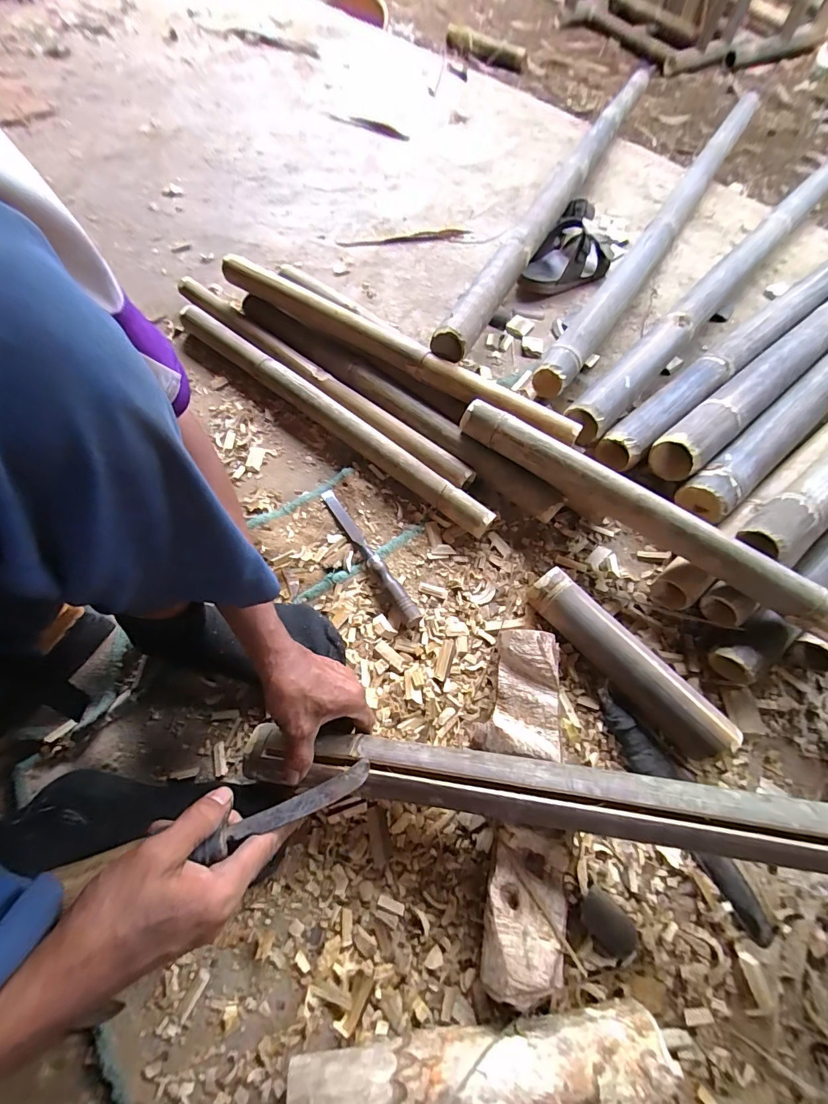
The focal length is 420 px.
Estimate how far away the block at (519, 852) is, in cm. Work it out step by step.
Edges: (526, 628), (524, 1013)
Actual size: about 41.7 cm
Size in the image = sqrt((526 - 524)^2 + (1013 - 628)^2) = 385 px
Depth = focal length * actual size / size in the image = 420 * 41.7 / 385 = 45.5 cm
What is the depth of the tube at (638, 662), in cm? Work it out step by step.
Edges: (534, 582), (728, 754)
Actual size: about 31.9 cm
Size in the image = sqrt((728 - 534)^2 + (754 - 582)^2) = 259 px
Depth = focal length * actual size / size in the image = 420 * 31.9 / 259 = 51.7 cm
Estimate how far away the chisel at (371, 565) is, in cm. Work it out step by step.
Edges: (326, 491), (418, 627)
Actual size: about 22.8 cm
Size in the image = sqrt((418 - 326)^2 + (627 - 491)^2) = 164 px
Depth = focal length * actual size / size in the image = 420 * 22.8 / 164 = 58.4 cm
